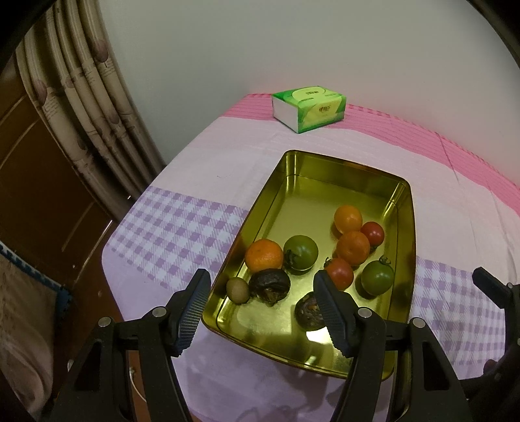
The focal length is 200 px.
In reality, the green fruit at pixel (300, 249) is 3.5cm wide.
Along the camera's viewing axis, the green box is 32.0cm out.
The green fruit at pixel (300, 249) and the gold tray differ in depth, and the closer of them is the green fruit.
